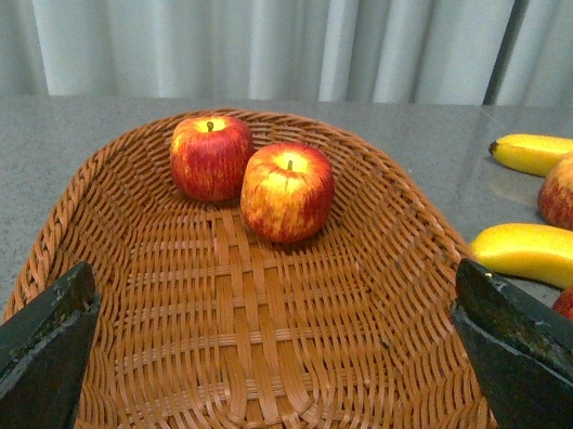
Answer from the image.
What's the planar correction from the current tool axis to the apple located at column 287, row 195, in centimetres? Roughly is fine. 3 cm to the right, 9 cm down
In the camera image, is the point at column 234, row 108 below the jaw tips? no
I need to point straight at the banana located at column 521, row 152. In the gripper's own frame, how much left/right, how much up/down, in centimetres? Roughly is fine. 29 cm to the right, 13 cm down
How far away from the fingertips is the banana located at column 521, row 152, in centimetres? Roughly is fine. 45 cm
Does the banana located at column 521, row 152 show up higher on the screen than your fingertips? yes
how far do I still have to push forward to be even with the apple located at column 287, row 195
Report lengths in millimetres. 161 mm
